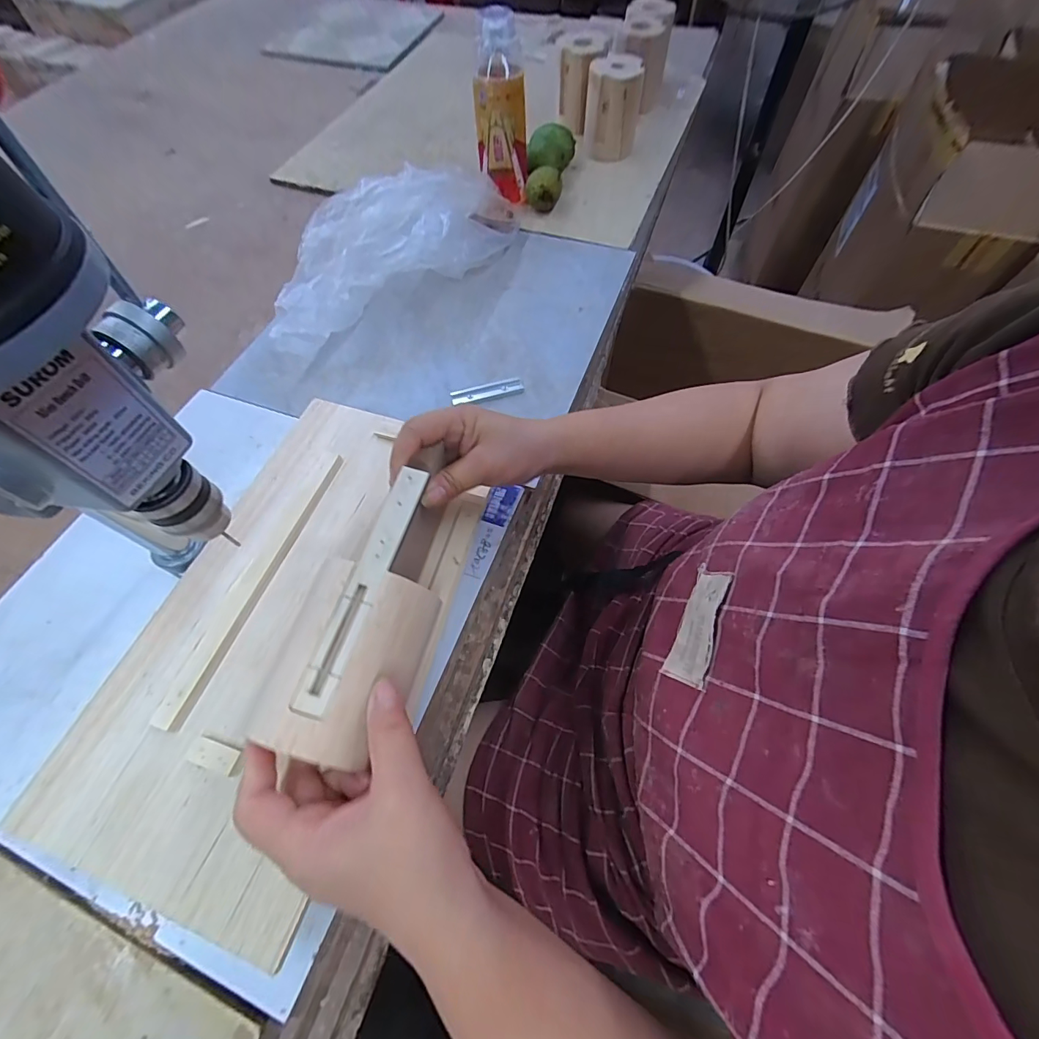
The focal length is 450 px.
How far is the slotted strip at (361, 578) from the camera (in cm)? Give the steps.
Endpoints: (423, 460), (304, 715)
Actual span ~ 16.1 cm
Span in pixels = sqrt((423 - 304)**2 + (715 - 460)**2) = 281 px
Depth = focal length * actual span / span in pixels = 450 * 16.1 / 281 = 25.8 cm
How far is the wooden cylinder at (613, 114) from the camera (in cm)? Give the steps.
Endpoints: (618, 53), (608, 162)
Actual span ~ 16.8 cm
Span in pixels = sqrt((618 - 608)**2 + (162 - 53)**2) = 109 px
Depth = focal length * actual span / span in pixels = 450 * 16.8 / 109 = 69.4 cm
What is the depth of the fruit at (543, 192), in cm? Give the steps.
Endpoints: (544, 165), (544, 213)
Actual span ~ 6.9 cm
Span in pixels = 213 - 165 = 48 px
Depth = focal length * actual span / span in pixels = 450 * 6.9 / 48 = 64.7 cm
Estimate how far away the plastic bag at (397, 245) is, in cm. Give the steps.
Endpoints: (271, 321), (497, 197)
Actual span ~ 30.9 cm
Span in pixels = sqrt((497 - 271)**2 + (321 - 197)**2) = 258 px
Depth = focal length * actual span / span in pixels = 450 * 30.9 / 258 = 53.9 cm
